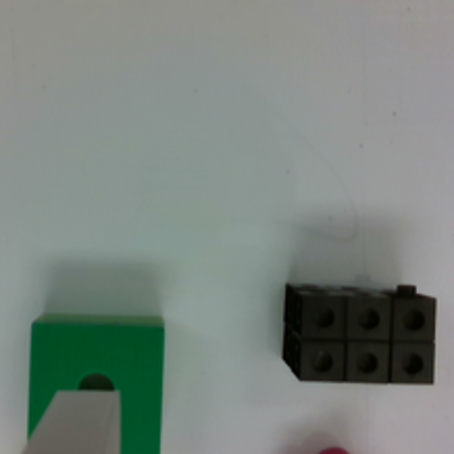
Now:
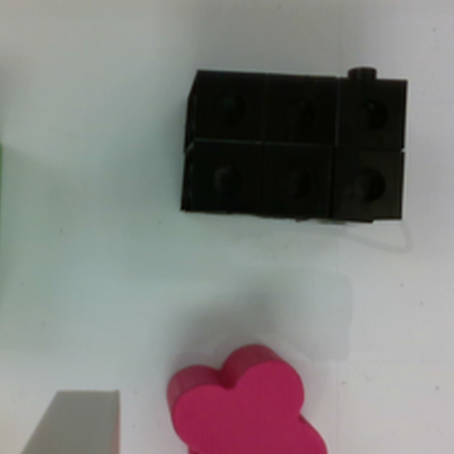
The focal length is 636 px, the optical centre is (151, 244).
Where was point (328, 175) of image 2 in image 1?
[387, 358]
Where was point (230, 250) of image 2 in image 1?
[316, 385]
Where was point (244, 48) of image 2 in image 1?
[324, 252]
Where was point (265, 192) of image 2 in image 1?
[347, 369]
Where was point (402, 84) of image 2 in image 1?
[433, 300]
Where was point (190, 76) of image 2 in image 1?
[288, 270]
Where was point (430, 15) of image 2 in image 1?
[449, 227]
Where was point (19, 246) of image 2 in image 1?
[176, 385]
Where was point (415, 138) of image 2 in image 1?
[440, 309]
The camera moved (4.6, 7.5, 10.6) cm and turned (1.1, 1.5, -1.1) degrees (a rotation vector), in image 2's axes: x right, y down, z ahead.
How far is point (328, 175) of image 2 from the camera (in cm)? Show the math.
In image 1: (387, 358)
Lens distortion: small
Without the rotation = (387, 358) rotated by (-1.1, -1.5, 1.1) degrees = (367, 374)
Disparity in y = 374 - 175 = 199 px
Pixels from centre = 374 - 244 = 130 px
Depth = (focal length * move down - pixels from centre * move ahead) / disparity = (636 * 7.5 - 130 * 10.6) / 199 = (4770 - 1378) / 199 = 3392 / 199 = 17.0 cm
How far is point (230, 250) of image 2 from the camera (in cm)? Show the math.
In image 1: (316, 385)
Lens distortion: small
Without the rotation = (316, 385) rotated by (-1.1, -1.5, 1.1) degrees = (296, 400)
Disparity in y = 400 - 250 = 150 px
Pixels from centre = 400 - 244 = 156 px
Depth = (focal length * move down - pixels from centre * move ahead) / disparity = (636 * 7.5 - 156 * 10.6) / 150 = (4770 - 1653.6) / 150 = 3116.4 / 150 = 20.8 cm
